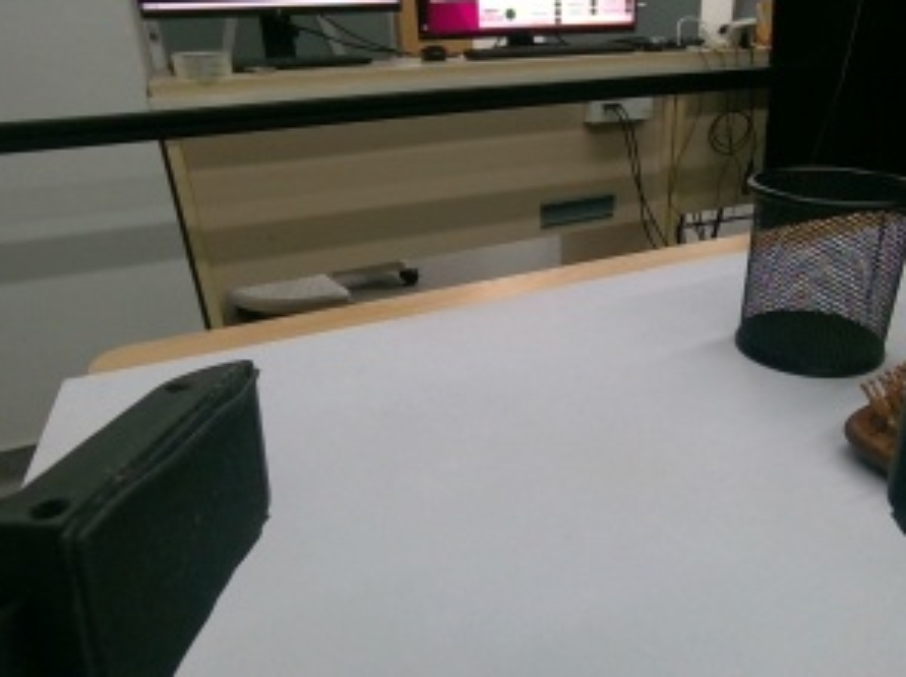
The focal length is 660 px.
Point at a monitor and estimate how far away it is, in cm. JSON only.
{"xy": [510, 10], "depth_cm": 172.8}
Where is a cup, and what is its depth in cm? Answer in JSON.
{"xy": [834, 211], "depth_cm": 32.4}
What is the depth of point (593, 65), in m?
1.533
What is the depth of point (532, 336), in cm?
43.0
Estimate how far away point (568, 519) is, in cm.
26.6
